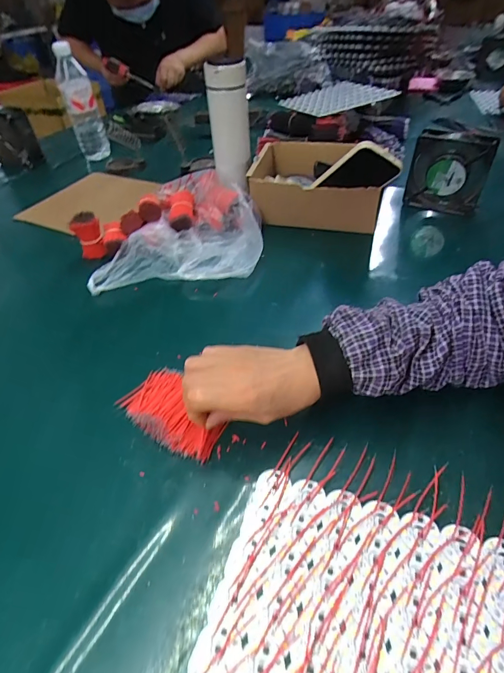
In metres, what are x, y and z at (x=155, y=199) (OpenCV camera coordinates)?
(-0.157, -0.222, 0.643)

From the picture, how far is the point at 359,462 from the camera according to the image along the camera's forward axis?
364 millimetres

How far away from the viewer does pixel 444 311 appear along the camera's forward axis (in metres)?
0.371

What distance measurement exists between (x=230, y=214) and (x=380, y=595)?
54.3 centimetres

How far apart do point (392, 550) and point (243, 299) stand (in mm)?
362

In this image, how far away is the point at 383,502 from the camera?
33.8 centimetres

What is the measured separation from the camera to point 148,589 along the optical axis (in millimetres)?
302

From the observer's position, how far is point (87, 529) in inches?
13.33

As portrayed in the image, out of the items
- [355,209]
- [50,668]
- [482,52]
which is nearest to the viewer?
[50,668]

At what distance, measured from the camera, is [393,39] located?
1.005m

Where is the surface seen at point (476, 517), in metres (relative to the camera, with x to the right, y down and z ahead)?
(0.185, 0.148, 0.325)

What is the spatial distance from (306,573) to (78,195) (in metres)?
0.730

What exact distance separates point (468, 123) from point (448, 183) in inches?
19.81

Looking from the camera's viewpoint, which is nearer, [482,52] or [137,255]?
[137,255]

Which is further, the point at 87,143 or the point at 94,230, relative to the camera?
the point at 87,143

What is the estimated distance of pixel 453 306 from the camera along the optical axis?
0.372 m

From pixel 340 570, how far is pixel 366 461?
99 millimetres

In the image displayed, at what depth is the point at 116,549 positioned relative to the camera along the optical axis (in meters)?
0.322

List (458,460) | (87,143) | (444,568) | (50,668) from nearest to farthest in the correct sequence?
1. (50,668)
2. (444,568)
3. (458,460)
4. (87,143)

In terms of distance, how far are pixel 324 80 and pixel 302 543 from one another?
3.520ft

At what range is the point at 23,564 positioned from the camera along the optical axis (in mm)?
318

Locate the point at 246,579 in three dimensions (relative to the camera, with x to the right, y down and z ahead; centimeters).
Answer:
(-0.4, 18.5, 30.2)
